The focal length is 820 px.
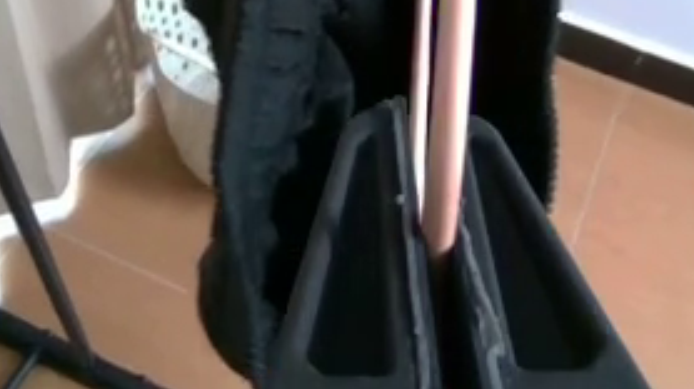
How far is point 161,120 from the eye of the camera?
146.0 centimetres

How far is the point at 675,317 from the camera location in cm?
132.6

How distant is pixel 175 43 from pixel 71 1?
0.16 m

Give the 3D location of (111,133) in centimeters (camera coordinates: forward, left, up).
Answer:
(142.9, 41.2, 10.9)

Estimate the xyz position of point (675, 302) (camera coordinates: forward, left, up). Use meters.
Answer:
(1.342, -0.544, -0.179)

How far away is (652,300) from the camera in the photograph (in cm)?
134.3

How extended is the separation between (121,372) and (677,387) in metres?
0.84

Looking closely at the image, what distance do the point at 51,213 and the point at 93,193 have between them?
7.5cm

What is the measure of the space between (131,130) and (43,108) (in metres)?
0.27

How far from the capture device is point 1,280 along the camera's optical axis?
1272mm

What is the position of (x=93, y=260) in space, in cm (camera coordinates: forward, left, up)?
(130.6, 40.3, -10.4)

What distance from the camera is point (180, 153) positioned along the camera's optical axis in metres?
1.38

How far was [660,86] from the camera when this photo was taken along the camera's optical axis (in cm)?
158.8

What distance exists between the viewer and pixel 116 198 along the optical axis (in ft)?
4.52

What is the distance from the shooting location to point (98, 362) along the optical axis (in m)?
1.18

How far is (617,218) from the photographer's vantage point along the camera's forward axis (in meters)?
1.44
